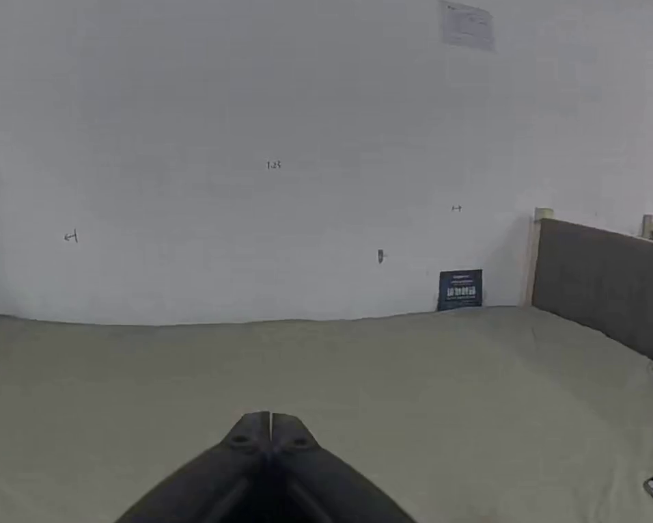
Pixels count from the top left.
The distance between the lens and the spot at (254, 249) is 114.0 centimeters.
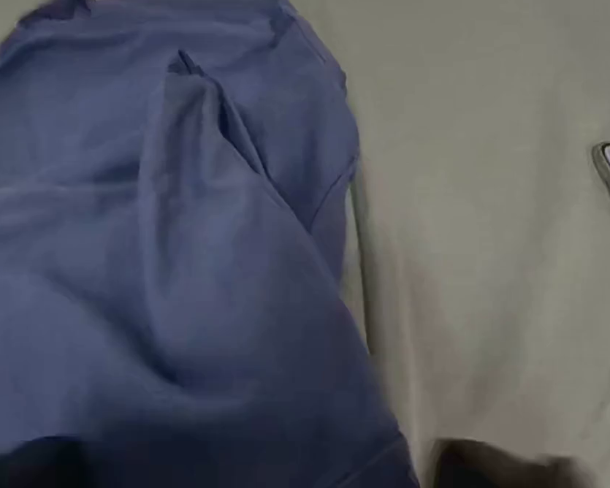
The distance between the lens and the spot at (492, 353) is 13.7 centimeters.
